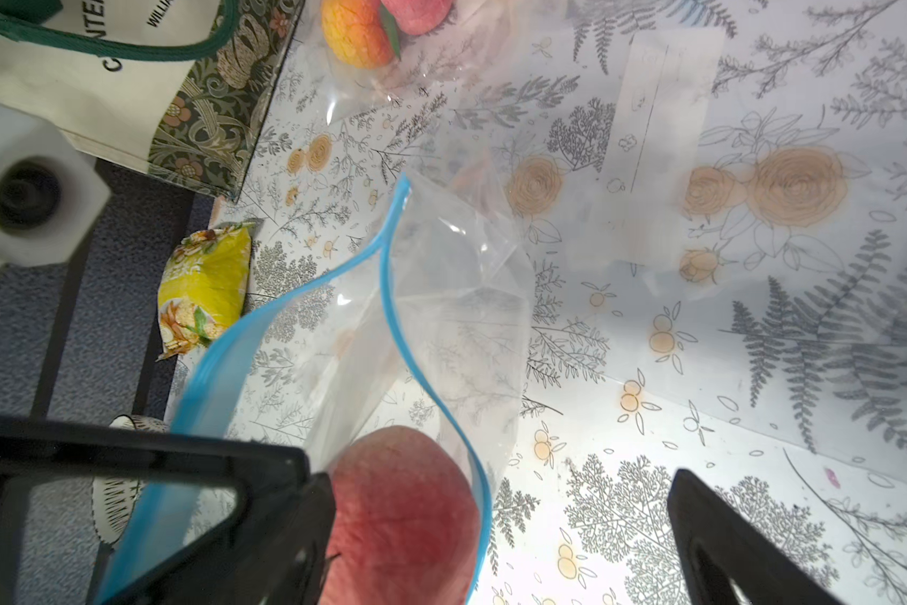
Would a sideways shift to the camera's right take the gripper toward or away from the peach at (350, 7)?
away from

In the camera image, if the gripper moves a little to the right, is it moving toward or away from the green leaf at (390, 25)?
away from

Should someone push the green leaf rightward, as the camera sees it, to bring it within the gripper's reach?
yes

